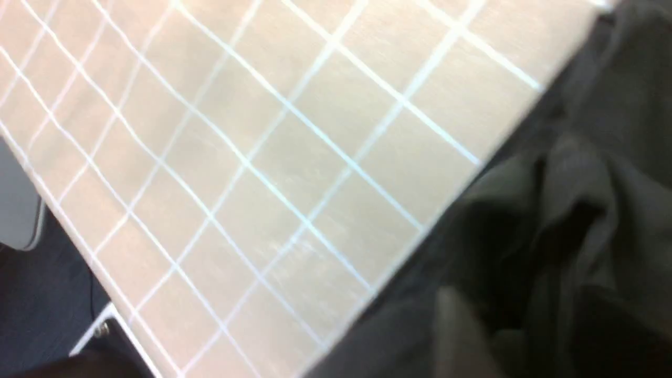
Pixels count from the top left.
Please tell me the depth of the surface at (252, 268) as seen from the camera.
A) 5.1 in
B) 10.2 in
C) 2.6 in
B

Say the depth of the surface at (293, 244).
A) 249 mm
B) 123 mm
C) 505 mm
A

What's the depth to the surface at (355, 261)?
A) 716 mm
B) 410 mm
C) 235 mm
C

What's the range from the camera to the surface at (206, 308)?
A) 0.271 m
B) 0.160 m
A

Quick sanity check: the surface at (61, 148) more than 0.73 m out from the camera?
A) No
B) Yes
A

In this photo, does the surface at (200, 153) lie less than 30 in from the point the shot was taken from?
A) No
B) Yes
B

